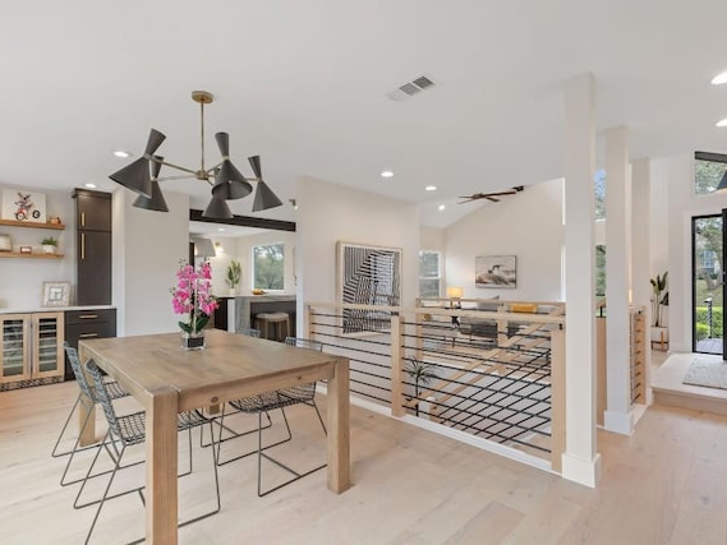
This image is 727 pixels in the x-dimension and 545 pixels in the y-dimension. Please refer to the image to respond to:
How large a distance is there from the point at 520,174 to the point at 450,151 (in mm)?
1265

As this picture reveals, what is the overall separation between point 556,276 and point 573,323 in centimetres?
687

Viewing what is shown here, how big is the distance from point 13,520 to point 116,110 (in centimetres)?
248

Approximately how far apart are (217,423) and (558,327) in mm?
2698

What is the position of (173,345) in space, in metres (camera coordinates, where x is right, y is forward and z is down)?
(-1.31, 2.68, 0.50)

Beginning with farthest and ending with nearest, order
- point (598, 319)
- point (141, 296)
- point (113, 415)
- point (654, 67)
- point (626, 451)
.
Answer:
point (141, 296)
point (598, 319)
point (626, 451)
point (654, 67)
point (113, 415)

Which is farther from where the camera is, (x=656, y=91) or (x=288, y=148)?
(x=288, y=148)

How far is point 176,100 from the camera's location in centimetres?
254

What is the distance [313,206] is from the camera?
4602mm

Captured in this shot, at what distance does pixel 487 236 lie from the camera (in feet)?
31.7

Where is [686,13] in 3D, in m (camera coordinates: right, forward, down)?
(1.44, 1.81, -1.16)

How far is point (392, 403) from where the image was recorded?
11.1ft

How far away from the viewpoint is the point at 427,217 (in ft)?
30.8

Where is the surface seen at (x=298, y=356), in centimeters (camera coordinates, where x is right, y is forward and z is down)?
(-39, 232, 50)

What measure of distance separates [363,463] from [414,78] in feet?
7.92

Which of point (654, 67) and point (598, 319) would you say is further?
point (598, 319)

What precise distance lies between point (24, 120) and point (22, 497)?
2.52 metres

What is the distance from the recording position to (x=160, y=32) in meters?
1.86

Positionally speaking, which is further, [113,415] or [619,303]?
[619,303]

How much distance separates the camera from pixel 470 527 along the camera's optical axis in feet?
6.33

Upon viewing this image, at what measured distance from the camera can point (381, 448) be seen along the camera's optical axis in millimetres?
2782

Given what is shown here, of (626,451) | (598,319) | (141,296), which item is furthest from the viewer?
(141,296)

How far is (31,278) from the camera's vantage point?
15.5 ft
